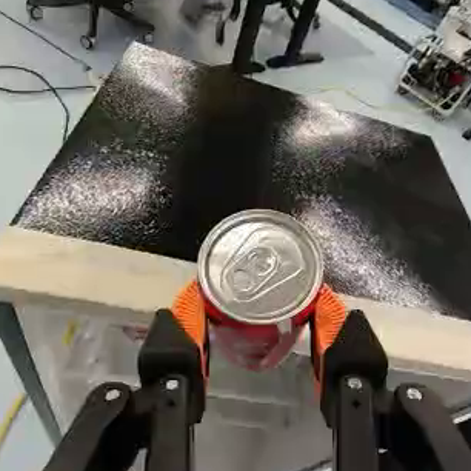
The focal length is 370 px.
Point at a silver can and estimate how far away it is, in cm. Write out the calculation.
Position in the image: (262, 267)
Endpoints: (200, 289), (319, 289)
Apparent size = 319 - 200 = 119 px
True size: about 5.5 cm
Depth = focal length * true size / apparent size = 370 * 5.5 / 119 = 17.1 cm
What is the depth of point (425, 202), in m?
0.461
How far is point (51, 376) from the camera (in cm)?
37.5
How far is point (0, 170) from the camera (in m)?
1.246
